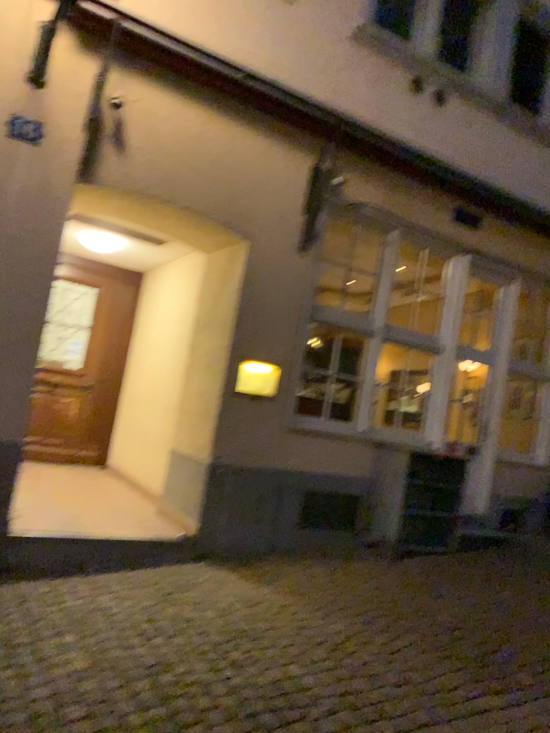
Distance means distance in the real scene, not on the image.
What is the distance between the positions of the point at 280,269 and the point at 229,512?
6.52 ft

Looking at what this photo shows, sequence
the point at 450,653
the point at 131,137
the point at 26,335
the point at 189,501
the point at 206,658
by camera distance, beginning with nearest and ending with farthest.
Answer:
the point at 206,658, the point at 450,653, the point at 26,335, the point at 131,137, the point at 189,501

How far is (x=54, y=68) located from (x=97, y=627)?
11.5ft

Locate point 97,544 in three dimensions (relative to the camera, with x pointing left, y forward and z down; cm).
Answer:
(124, 429, 131)

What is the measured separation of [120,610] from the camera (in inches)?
133

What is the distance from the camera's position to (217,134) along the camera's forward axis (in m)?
4.68

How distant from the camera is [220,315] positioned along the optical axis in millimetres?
4875

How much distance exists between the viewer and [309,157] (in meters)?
4.95

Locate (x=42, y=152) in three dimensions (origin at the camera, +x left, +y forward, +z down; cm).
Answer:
(155, 409, -139)

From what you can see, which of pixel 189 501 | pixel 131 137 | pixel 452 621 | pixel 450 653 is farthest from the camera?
pixel 189 501

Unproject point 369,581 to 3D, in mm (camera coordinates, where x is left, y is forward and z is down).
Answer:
(-678, 4328, 1581)

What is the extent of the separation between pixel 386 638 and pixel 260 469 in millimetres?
1833

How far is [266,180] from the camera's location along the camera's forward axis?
487cm

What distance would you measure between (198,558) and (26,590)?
1.51 metres

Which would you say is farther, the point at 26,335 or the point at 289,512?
the point at 289,512

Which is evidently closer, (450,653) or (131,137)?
(450,653)

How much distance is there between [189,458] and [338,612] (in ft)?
5.53

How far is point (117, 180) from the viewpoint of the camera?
172 inches

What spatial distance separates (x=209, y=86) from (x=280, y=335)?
6.45 feet

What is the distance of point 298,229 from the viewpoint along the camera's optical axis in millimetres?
4973

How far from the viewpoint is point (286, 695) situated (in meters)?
2.54

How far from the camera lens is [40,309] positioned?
414cm
